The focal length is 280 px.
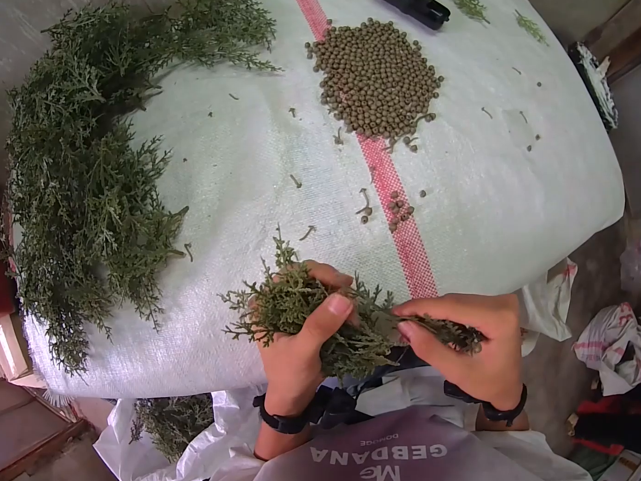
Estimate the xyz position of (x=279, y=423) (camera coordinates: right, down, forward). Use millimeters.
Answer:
(-41, 186, 241)

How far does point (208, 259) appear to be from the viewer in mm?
272

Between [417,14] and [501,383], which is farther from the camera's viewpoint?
[417,14]

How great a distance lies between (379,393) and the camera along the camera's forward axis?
359 millimetres

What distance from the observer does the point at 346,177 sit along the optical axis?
28.4 centimetres

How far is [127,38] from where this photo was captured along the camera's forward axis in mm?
211

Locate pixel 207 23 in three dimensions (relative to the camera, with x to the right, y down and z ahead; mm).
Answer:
(-147, -275, 263)

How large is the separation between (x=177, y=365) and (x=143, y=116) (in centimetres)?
30.3

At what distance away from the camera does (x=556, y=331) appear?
0.45m

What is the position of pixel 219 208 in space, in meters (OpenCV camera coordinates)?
(-0.104, -0.032, 0.278)

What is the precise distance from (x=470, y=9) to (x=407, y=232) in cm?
39.2

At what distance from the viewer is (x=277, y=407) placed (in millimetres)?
230

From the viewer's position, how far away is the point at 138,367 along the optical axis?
262 mm

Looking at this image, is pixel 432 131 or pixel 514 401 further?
pixel 432 131

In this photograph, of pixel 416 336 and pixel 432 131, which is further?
pixel 432 131

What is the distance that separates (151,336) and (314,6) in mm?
470

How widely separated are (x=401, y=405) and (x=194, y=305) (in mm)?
307

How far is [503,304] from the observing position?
175 mm

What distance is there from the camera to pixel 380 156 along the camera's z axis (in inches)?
11.24

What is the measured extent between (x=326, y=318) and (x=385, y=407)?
10.65 inches

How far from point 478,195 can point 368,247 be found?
0.471 ft
